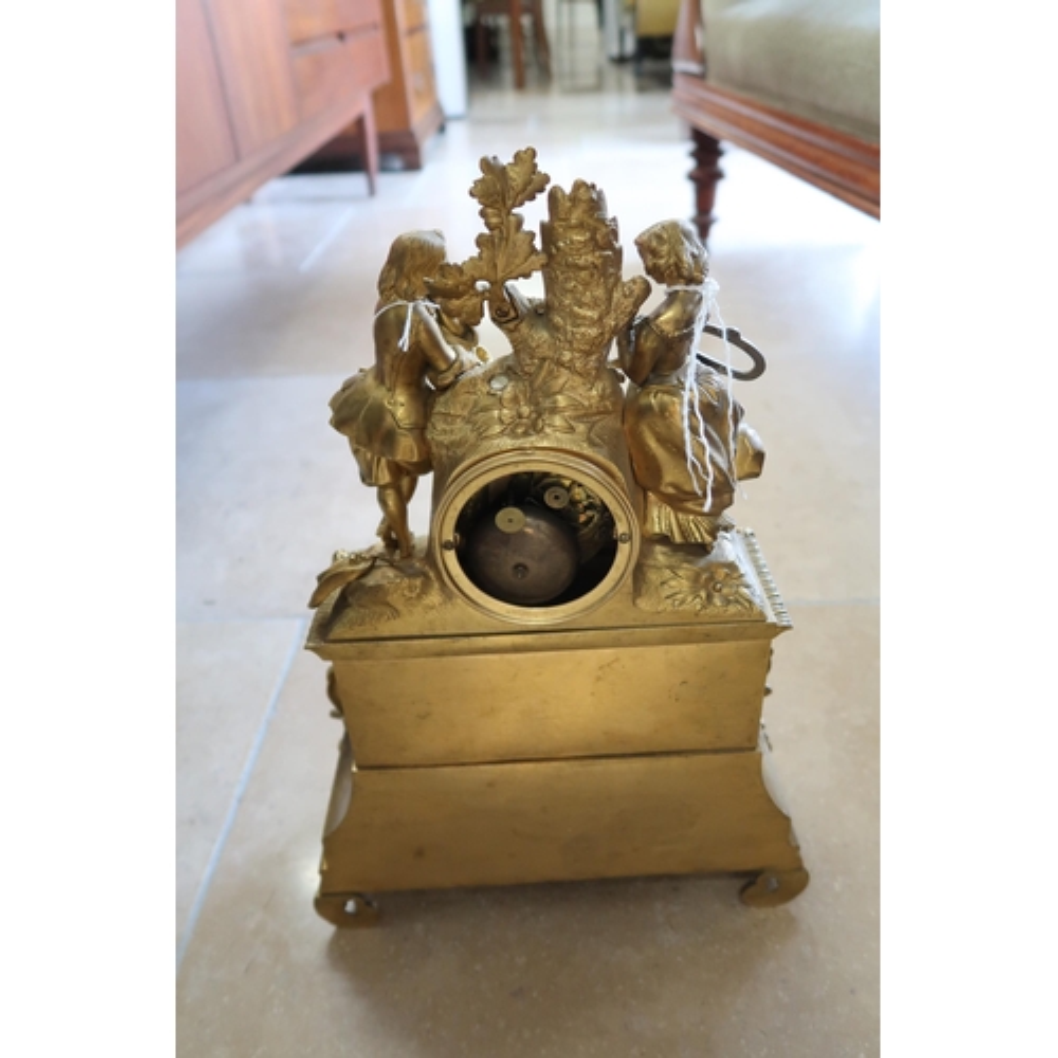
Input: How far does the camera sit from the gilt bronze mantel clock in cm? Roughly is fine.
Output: That's 68 cm.
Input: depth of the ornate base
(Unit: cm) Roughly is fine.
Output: I'd estimate 76 cm.
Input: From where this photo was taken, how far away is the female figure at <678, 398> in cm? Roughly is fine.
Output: It's about 67 cm away.
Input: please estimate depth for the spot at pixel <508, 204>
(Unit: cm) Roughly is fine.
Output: Estimated at 65 cm.
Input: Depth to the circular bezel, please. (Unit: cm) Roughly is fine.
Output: 66 cm from the camera.
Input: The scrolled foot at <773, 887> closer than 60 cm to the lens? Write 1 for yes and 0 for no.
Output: 0
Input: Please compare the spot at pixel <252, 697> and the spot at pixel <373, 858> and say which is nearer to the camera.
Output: The spot at pixel <373, 858> is nearer.
